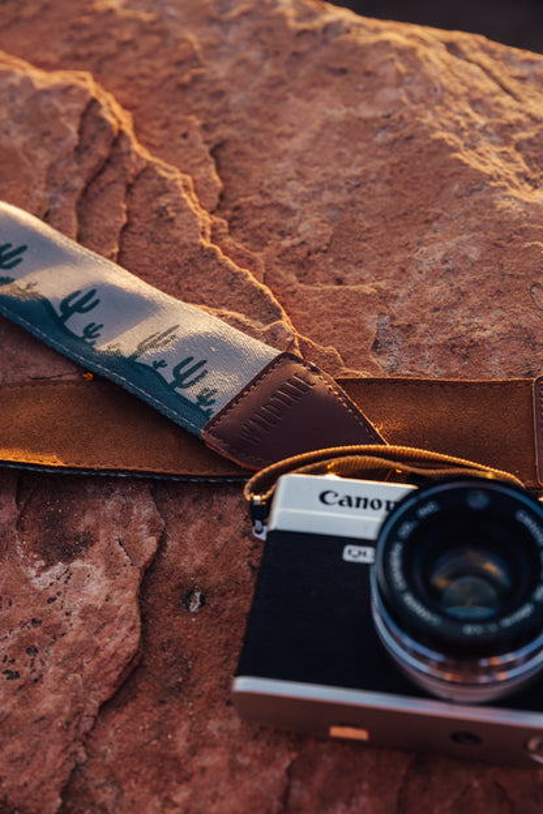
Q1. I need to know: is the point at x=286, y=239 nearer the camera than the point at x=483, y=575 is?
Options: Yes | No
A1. No

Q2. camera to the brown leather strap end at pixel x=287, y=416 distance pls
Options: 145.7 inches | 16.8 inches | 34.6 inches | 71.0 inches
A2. 16.8 inches

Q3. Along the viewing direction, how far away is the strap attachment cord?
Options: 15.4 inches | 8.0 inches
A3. 15.4 inches

